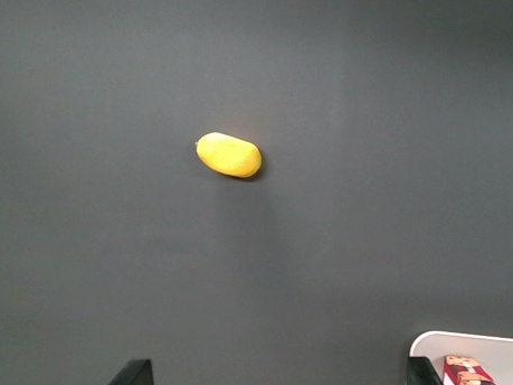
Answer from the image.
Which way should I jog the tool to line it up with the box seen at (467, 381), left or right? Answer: Right.
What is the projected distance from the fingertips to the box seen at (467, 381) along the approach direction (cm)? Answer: 33.4 centimeters.
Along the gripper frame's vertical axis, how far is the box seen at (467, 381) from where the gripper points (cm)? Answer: Down: 20.1 centimeters.
